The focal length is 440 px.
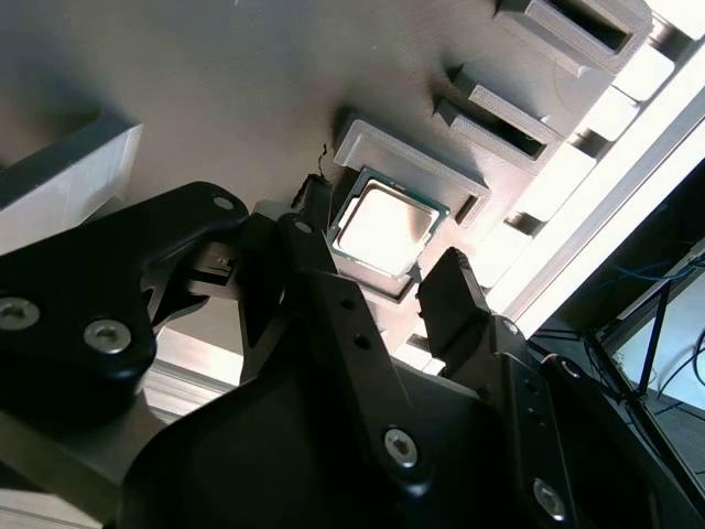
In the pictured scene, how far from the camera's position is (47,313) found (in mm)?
64

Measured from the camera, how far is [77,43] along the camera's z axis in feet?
0.477

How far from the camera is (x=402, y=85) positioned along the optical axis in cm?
15.2

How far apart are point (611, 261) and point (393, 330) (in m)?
1.224

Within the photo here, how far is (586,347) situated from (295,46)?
125.7 centimetres

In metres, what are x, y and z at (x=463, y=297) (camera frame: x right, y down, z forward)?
(0.034, 0.011, 0.133)

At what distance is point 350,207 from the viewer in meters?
0.164

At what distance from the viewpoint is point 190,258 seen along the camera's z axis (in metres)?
0.102

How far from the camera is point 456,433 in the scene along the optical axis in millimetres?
80

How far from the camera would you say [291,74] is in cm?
15.1

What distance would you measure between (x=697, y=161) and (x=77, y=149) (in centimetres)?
22.7

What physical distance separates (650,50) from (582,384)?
0.124 metres

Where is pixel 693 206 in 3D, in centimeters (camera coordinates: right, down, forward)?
(81.2, -13.1, 102.4)

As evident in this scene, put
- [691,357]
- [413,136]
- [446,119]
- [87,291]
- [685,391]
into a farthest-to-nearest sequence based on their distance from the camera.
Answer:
[685,391] → [691,357] → [413,136] → [446,119] → [87,291]

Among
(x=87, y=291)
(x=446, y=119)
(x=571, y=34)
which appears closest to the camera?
(x=87, y=291)

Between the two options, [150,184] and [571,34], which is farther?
[150,184]

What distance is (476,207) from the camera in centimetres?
16.4

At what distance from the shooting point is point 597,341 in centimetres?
115.8

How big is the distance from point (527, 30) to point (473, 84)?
2.9cm

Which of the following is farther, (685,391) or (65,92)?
(685,391)

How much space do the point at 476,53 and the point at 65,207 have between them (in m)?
0.142

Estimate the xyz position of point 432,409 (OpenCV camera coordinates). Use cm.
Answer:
(1.5, 2.8, 8.3)

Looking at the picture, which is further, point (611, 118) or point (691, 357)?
point (691, 357)
